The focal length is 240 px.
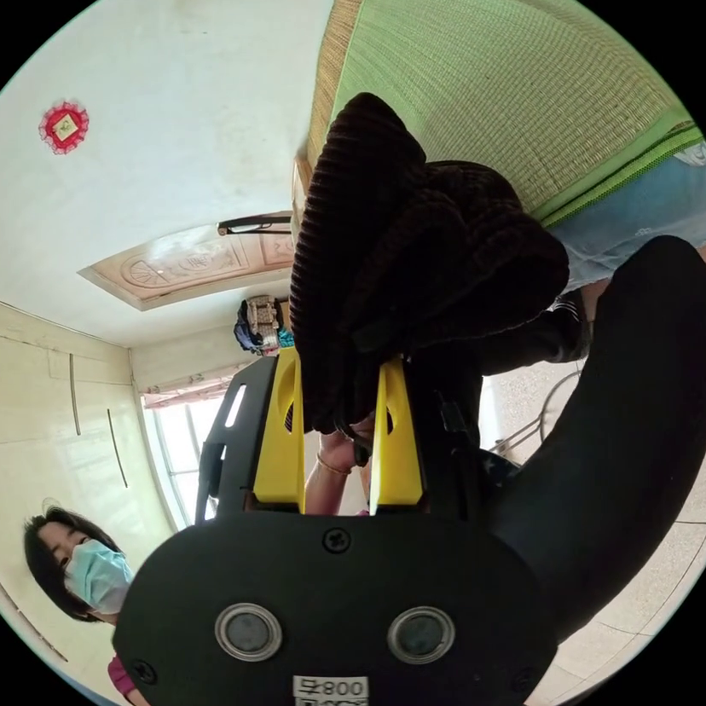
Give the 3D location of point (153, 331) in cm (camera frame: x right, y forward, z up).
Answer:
(-335.9, 319.2, 38.5)

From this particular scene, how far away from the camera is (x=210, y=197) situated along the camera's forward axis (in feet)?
4.46

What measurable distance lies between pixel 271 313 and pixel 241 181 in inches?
82.91

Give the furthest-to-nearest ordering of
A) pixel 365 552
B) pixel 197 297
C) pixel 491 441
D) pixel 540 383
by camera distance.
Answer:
pixel 197 297 > pixel 491 441 > pixel 540 383 > pixel 365 552

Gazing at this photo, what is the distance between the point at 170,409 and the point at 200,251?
3306mm

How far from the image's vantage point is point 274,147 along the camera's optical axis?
1.14 m

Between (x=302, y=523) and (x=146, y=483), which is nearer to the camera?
(x=302, y=523)

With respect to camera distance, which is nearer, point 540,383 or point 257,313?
point 540,383

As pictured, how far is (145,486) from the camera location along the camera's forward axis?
2.94 m

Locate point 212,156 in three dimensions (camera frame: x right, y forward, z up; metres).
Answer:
(-0.848, 1.034, 1.226)

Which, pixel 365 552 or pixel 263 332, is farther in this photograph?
pixel 263 332

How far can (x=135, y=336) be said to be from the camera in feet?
10.12

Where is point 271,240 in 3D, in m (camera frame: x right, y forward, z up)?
(-0.877, 2.368, 1.225)

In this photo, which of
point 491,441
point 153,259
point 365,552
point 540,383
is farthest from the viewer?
point 153,259

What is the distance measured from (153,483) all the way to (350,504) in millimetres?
3943

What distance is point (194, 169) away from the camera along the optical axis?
1.07m

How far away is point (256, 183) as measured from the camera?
1401 millimetres

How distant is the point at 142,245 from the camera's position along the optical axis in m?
1.61

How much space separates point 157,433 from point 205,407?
1210 millimetres

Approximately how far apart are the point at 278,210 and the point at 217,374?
318.4 centimetres

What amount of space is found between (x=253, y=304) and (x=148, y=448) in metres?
3.53

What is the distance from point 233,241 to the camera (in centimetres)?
215.2

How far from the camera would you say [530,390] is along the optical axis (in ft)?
3.49
